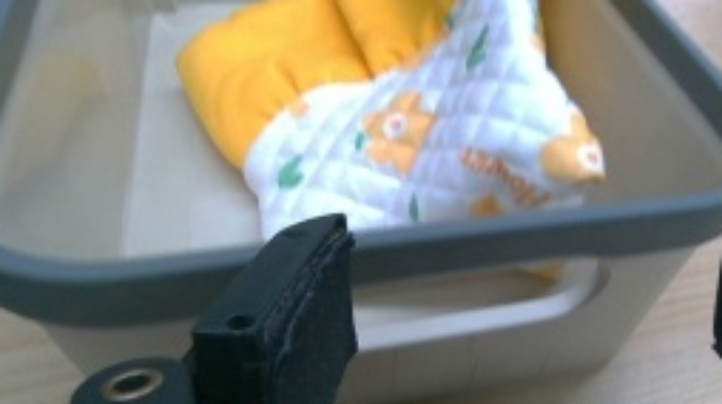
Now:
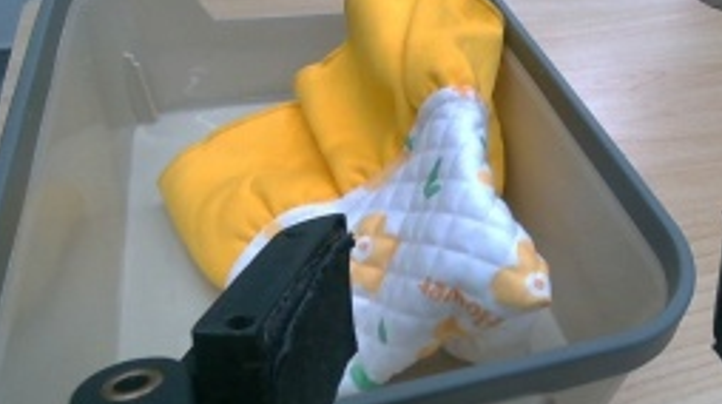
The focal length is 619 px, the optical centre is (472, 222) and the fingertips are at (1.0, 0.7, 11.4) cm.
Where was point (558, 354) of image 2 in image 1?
[617, 209]
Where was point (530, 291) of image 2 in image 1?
[582, 164]
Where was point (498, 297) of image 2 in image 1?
[547, 169]
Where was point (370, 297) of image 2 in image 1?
[402, 177]
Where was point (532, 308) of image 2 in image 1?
[583, 184]
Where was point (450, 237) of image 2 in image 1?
[496, 105]
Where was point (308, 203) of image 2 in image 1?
[336, 83]
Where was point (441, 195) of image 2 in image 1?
[487, 62]
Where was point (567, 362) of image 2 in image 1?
[626, 220]
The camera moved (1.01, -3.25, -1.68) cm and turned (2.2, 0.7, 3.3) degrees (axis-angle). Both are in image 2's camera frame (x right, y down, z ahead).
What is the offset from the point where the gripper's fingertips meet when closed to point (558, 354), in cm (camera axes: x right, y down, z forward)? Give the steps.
Match in image 1: (617, 209)
Lens distortion: small
Without the rotation = (617, 209) rotated by (-2.2, -0.7, -3.3) degrees = (609, 225)
Parallax in y = 225 - 354 = -129 px
Pixels from centre = 225 - 222 = 3 px
Depth = (focal length * move down - pixels from centre * move ahead) / parallax = (619 * (-3.25) - 3 * (-1.68)) / (-129) = (-2011.75 - (-5.04)) / (-129) = -2006.71 / (-129) = 15.6 cm
Right of the camera = (x - centre x) * depth / focal length = (558 - 472) * 15.6 / 619 = 2.2 cm
Down from the camera = (y - centre y) * depth / focal length = (354 - 222) * 15.6 / 619 = 3.3 cm
From the fingertips = (right, down, depth) - fingertips = (2.2, 3.3, 15.6) - (1.0, 0.7, 11.4) = (1.2, 2.6, 4.2) cm
Between the fingers? no
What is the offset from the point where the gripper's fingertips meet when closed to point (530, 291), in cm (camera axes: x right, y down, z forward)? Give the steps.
Match in image 1: (582, 164)
Lens distortion: small
Without the rotation = (582, 164) rotated by (-2.2, -0.7, -3.3) degrees = (571, 182)
Parallax in y = 182 - 291 = -109 px
Pixels from centre = 182 - 222 = -40 px
Depth = (focal length * move down - pixels from centre * move ahead) / parallax = (619 * (-3.25) - (-40) * (-1.68)) / (-109) = (-2011.75 - 67.2) / (-109) = -2078.95 / (-109) = 19.1 cm
Right of the camera = (x - centre x) * depth / focal length = (530 - 472) * 19.1 / 619 = 1.8 cm
Down from the camera = (y - centre y) * depth / focal length = (291 - 222) * 19.1 / 619 = 2.1 cm
From the fingertips = (right, down, depth) - fingertips = (1.8, 2.1, 19.1) - (1.0, 0.7, 11.4) = (0.8, 1.4, 7.7) cm
Between the fingers? no
